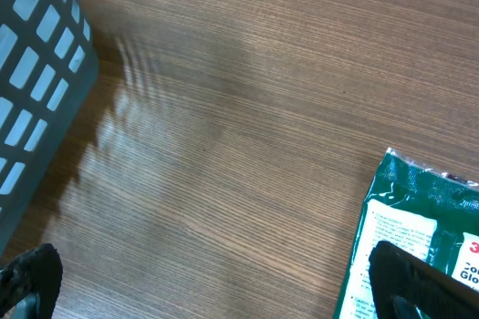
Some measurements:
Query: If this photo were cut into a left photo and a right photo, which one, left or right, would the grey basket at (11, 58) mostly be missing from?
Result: right
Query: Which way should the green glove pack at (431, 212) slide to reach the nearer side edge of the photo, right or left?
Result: right
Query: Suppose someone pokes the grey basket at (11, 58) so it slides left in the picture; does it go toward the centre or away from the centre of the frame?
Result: away from the centre
